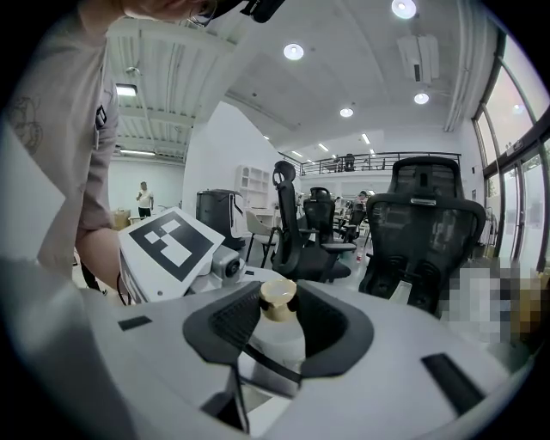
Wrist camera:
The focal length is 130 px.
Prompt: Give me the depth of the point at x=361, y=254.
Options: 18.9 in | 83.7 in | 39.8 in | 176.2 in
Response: 83.7 in

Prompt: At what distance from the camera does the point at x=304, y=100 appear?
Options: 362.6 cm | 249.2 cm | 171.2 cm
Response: 362.6 cm

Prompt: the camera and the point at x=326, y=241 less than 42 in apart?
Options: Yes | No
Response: No

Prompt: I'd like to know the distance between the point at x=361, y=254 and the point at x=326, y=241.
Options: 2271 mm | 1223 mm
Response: 1223 mm

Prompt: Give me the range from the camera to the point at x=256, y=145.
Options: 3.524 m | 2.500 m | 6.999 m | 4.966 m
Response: 3.524 m

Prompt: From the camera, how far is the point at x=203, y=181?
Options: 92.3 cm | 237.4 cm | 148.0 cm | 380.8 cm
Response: 237.4 cm

